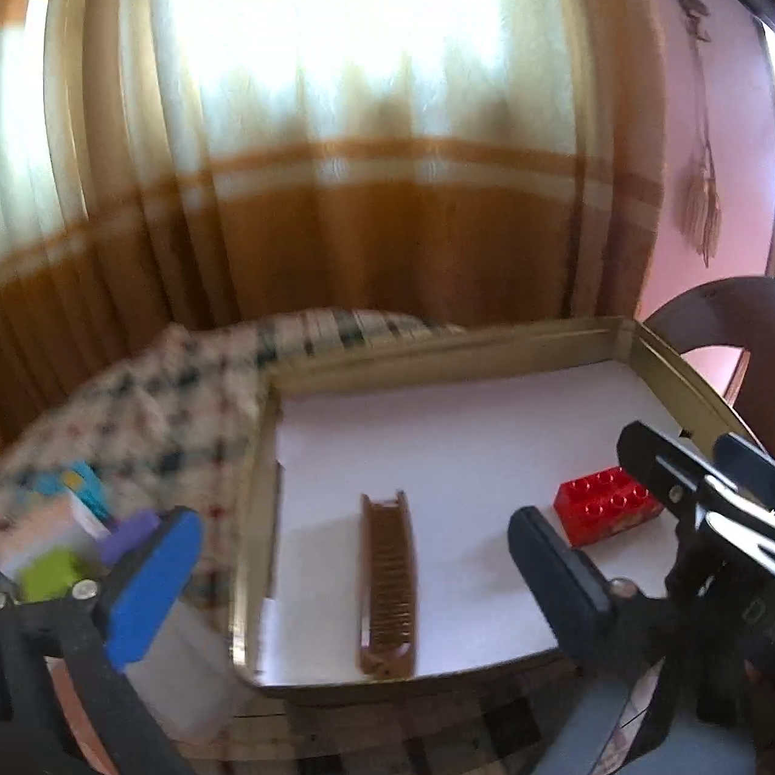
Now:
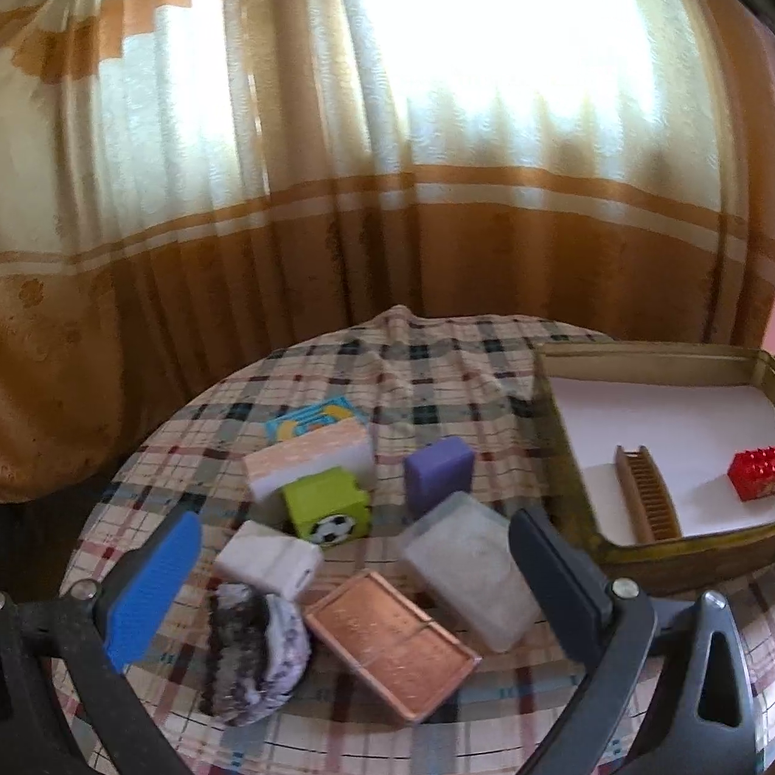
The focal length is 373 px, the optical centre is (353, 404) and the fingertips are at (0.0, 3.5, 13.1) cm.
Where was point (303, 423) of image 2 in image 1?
[45, 495]
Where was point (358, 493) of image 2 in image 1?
[67, 575]
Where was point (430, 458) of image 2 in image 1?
[123, 534]
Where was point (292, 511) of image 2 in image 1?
[26, 595]
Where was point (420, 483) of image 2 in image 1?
[103, 565]
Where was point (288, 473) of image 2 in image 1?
[19, 556]
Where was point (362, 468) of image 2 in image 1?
[79, 544]
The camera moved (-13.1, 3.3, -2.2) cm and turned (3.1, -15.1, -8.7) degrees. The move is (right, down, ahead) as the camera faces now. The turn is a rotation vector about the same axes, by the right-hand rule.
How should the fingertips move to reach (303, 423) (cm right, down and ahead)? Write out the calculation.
In image 1: (45, 495)
Lens distortion: too large to triangulate
Depth by eye ≈ 25.6 cm
Right of the camera = (x - centre x) × depth / focal length = (303 - 353) × 25.6 / 373 = -3.4 cm
Down from the camera = (y - centre y) × depth / focal length = (423 - 404) × 25.6 / 373 = 1.3 cm
From the fingertips = (right, down, depth) - fingertips = (-3.4, 1.3, 25.6) - (0.0, 3.5, 13.1) = (-3.4, -2.2, 12.5) cm
If I closed now, would that point be between the fingertips? no
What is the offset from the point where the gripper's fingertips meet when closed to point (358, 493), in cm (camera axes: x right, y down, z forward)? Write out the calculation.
In image 1: (67, 575)
Lens distortion: too large to triangulate
Depth by eye ≈ 20.0 cm
Right of the camera = (x - centre x) × depth / focal length = (358 - 353) × 20.0 / 373 = 0.3 cm
Down from the camera = (y - centre y) × depth / focal length = (493 - 404) × 20.0 / 373 = 4.8 cm
From the fingertips = (right, down, depth) - fingertips = (0.3, 4.8, 20.0) - (0.0, 3.5, 13.1) = (0.3, 1.3, 6.9) cm
If I closed now, would that point be between the fingertips? no
